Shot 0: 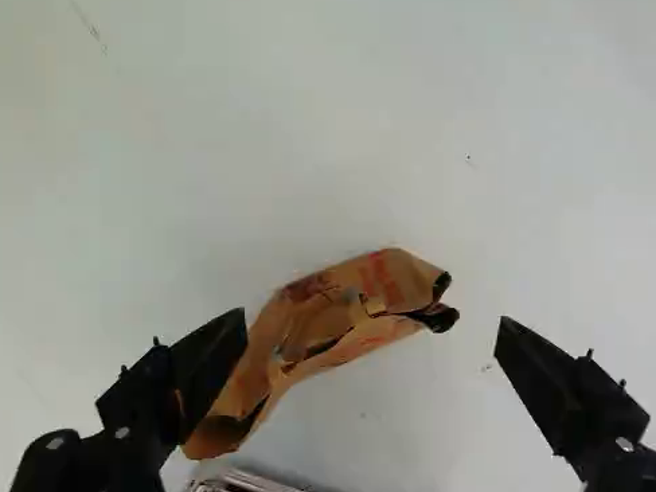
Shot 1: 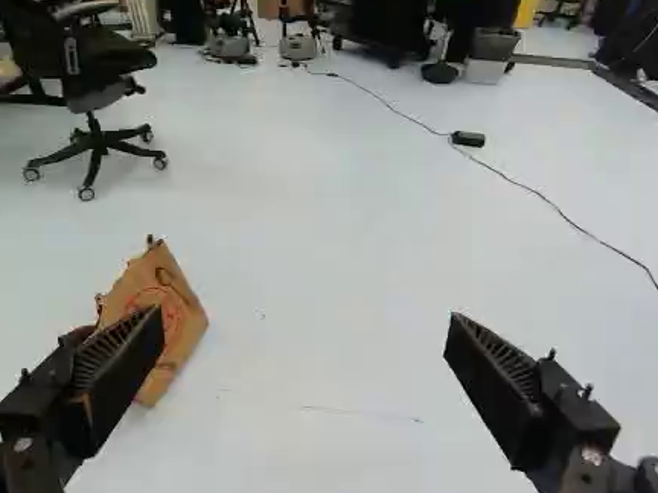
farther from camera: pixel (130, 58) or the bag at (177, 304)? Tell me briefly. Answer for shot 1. pixel (130, 58)
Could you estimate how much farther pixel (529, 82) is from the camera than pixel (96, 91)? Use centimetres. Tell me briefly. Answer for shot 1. Around 175.5 centimetres deeper.
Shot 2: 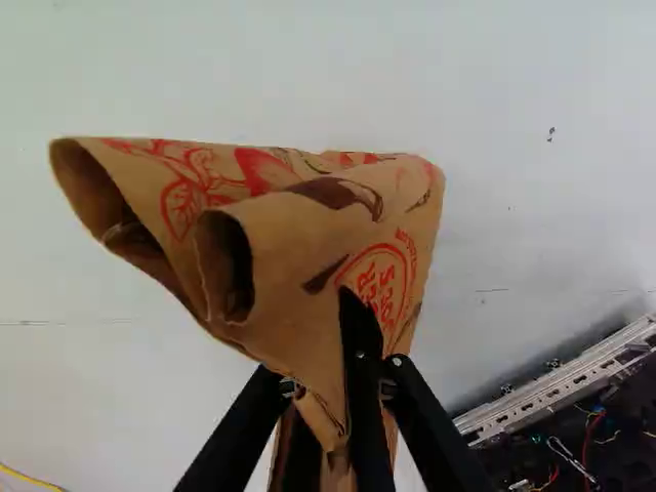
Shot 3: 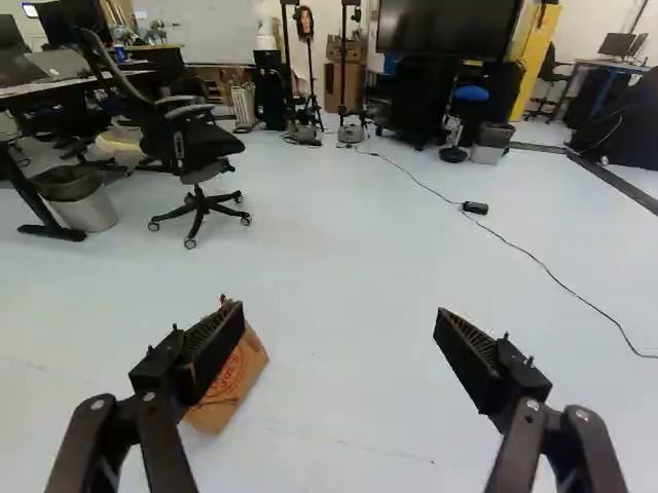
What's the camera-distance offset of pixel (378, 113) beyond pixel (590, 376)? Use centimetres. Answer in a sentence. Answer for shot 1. It's 141.9 centimetres deeper.
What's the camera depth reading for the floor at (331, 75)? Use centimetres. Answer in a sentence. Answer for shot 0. It's 70.6 centimetres away.
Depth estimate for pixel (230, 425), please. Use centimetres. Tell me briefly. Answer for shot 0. 38.7 centimetres or so.
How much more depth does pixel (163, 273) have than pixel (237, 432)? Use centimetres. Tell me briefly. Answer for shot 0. Roughly 36.5 centimetres.
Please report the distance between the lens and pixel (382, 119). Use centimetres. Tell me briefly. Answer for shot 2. Somewhere near 36.5 centimetres.
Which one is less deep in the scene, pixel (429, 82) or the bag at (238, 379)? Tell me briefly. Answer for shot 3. The bag at (238, 379), by the look of it.
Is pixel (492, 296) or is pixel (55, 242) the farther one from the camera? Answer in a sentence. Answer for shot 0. It would be pixel (55, 242).
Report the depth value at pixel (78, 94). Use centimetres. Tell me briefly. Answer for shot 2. 37.8 centimetres.
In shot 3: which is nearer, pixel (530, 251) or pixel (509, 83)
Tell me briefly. Pixel (530, 251), I think.
